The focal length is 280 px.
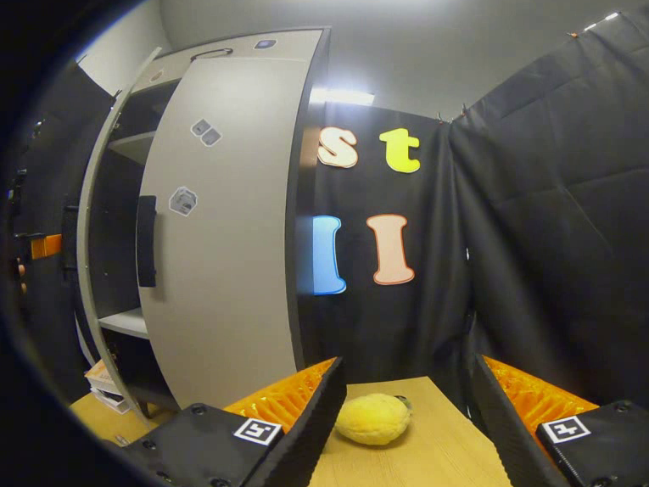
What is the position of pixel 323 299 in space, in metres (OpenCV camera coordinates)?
(-0.009, 0.230, 0.967)

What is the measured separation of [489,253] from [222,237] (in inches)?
34.19

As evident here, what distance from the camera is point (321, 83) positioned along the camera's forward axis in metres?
0.532

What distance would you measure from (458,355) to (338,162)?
3.390 ft

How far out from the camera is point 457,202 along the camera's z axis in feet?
3.348

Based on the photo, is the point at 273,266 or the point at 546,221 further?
the point at 546,221

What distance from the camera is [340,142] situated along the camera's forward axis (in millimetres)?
1021

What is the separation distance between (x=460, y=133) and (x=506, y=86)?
35.3cm

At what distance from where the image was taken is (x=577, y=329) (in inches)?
18.00

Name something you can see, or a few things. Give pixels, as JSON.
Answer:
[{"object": "wooden table", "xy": [416, 486]}]

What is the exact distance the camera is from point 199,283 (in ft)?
1.200

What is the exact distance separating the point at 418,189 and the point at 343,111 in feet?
1.727

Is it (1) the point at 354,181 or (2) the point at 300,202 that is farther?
(1) the point at 354,181

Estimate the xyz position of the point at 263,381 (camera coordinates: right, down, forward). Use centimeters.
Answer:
(-12.1, 25.4, 39.6)

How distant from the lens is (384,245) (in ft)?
3.256

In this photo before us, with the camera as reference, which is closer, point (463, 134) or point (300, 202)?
point (300, 202)

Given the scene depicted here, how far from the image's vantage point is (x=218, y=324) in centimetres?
37.6

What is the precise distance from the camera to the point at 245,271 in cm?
39.0
